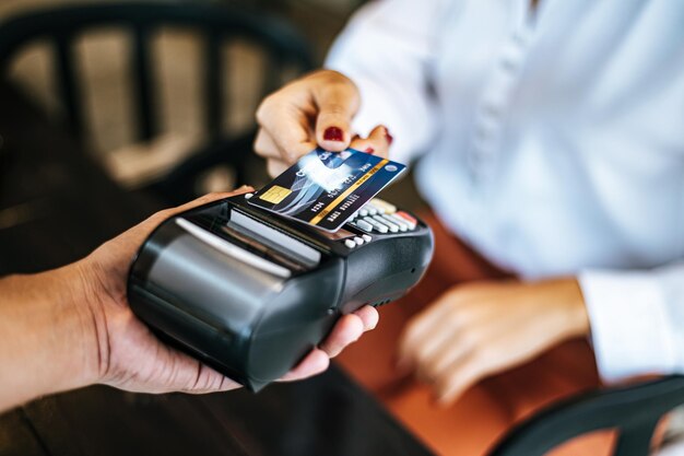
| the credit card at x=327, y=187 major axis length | 9.3 cm. |
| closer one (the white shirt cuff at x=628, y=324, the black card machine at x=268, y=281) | The black card machine. |
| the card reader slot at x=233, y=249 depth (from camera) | 54.0 cm. |
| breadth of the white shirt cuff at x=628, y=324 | 8.9 cm. |
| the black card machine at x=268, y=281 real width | 9.7 cm. |
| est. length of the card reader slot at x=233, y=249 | 6.6 cm. |
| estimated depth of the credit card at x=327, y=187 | 59.7 cm. |
